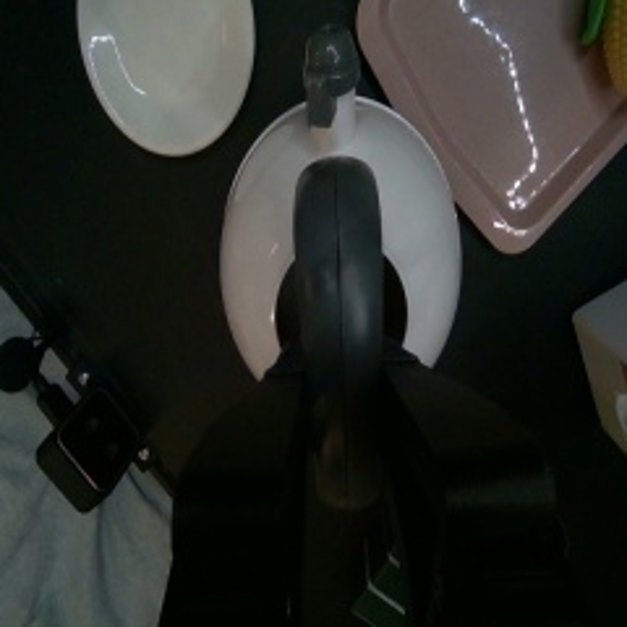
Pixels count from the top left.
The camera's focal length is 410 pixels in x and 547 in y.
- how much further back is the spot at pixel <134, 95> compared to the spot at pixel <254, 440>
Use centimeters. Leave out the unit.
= 17.7
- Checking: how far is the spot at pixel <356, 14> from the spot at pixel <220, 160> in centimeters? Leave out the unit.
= 11.0
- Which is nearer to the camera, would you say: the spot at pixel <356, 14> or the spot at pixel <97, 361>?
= spot at pixel <356, 14>
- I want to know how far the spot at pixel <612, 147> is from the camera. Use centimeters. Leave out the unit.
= 25.2
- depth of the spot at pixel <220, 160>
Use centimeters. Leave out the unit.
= 27.1
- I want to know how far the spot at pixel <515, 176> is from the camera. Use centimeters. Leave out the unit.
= 26.4
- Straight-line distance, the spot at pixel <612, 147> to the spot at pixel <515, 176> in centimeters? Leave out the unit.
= 5.8
